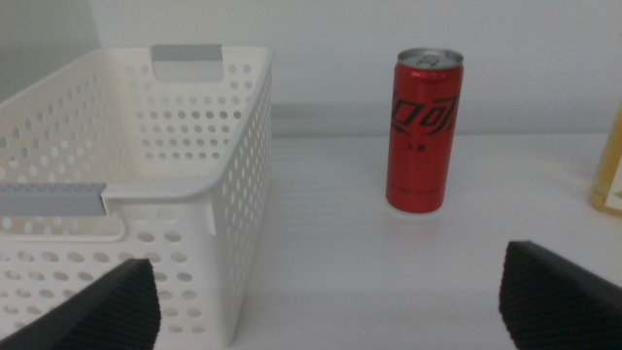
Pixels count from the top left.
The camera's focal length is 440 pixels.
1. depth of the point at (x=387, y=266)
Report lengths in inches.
14.6 in
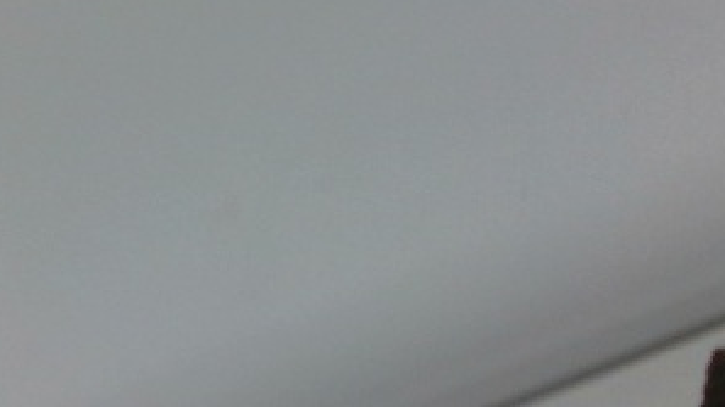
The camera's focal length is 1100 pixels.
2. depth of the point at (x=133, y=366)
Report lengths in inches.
24.9 in
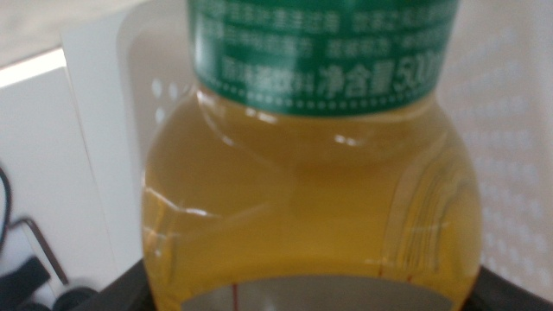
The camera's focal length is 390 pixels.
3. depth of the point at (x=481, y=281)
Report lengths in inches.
3.1 in
